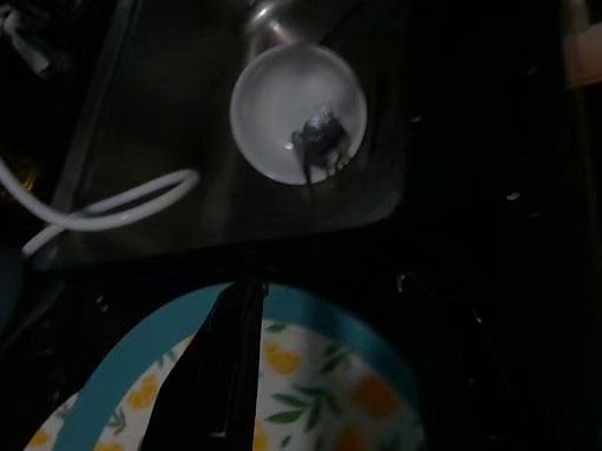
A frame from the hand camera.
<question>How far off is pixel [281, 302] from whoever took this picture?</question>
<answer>7.2 inches</answer>
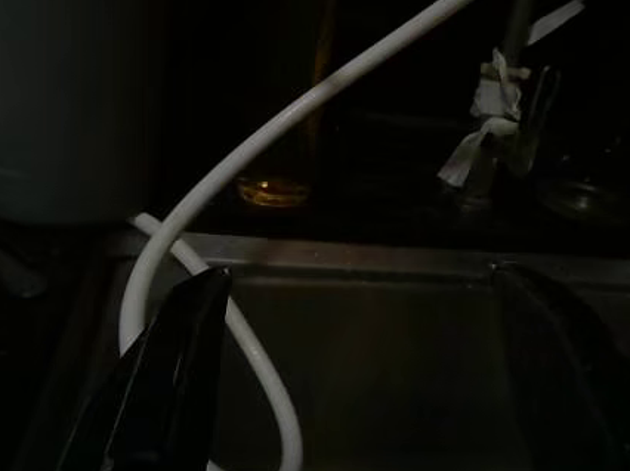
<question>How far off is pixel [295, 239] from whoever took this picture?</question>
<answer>15.7 inches</answer>
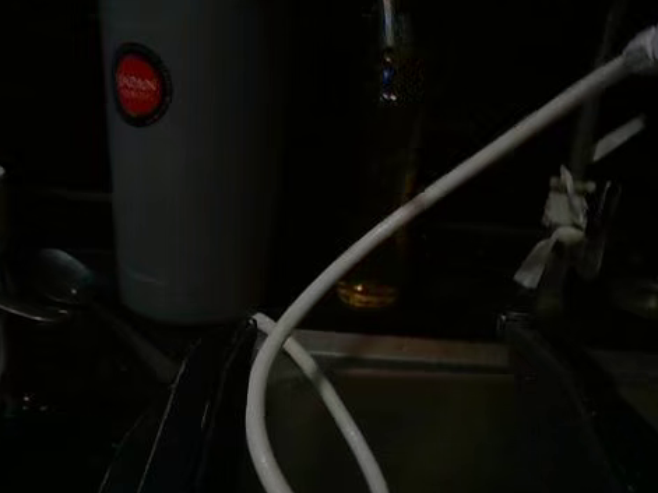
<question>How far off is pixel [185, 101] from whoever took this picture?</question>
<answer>13.2 inches</answer>
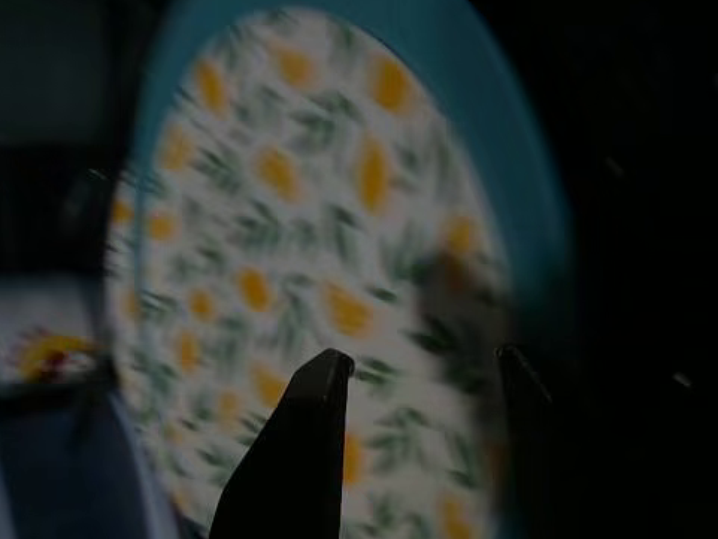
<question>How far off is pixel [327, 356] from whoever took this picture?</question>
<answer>4.6 inches</answer>
